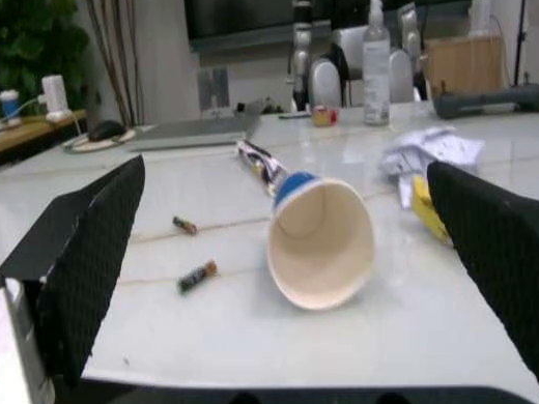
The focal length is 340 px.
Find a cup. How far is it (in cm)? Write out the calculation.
Location: (321, 233)
Opposite edges: (268, 234), (374, 252)
Size in the image = sqrt((374 - 268)^2 + (252 - 234)^2) = 108 px
Real size: about 9.1 cm
Depth = focal length * real size / size in the image = 340 * 9.1 / 108 = 28.6 cm
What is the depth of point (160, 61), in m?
2.77
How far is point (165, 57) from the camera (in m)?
2.75
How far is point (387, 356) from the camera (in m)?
0.24
